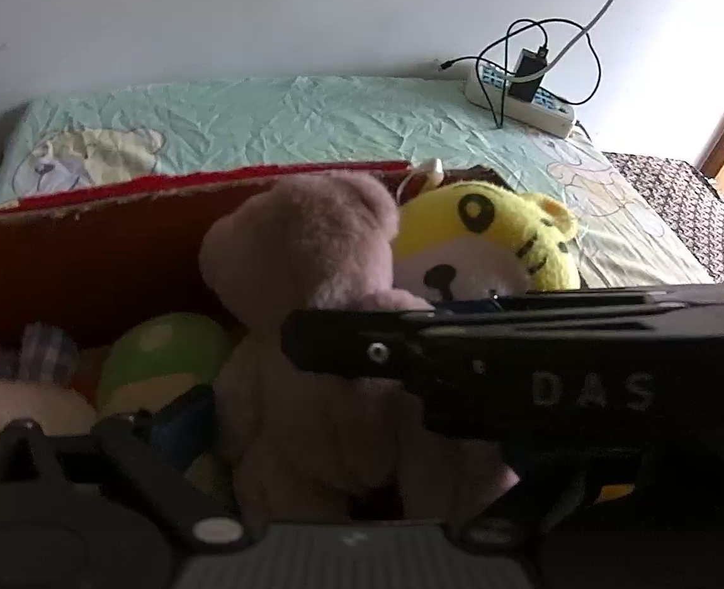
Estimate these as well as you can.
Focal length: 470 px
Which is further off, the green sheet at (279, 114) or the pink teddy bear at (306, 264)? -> Farther: the green sheet
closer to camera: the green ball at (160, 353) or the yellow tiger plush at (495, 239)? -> The green ball, it seems.
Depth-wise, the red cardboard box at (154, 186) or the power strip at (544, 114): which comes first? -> Going with the red cardboard box.
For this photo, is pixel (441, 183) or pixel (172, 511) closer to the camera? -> Should be pixel (172, 511).
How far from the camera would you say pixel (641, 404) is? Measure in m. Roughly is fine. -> The camera is 0.06 meters from pixel (641, 404).
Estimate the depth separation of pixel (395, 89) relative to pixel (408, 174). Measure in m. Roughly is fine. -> Pixel (395, 89) is 0.35 meters farther back.
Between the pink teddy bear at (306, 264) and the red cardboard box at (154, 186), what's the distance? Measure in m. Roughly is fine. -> ~0.09 meters
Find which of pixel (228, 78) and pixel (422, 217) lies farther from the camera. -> Pixel (228, 78) is farther.
